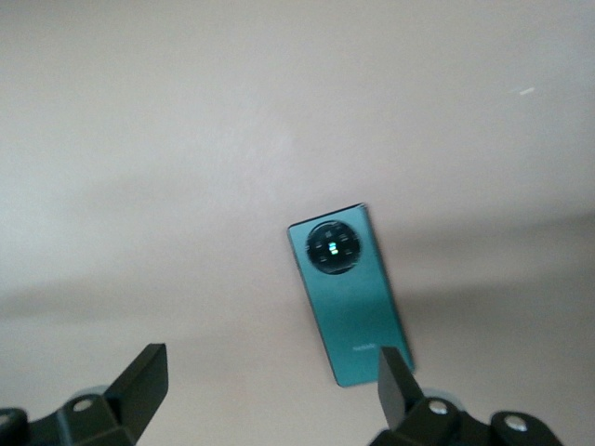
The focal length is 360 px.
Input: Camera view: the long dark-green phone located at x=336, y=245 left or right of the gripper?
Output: Right.
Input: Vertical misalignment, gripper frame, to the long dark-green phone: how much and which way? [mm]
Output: Up: 24 mm.
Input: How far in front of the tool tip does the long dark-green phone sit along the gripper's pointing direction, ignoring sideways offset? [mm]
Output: 152 mm.
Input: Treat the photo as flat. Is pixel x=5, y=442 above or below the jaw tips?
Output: Below.
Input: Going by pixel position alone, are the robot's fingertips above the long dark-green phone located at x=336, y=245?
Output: No.
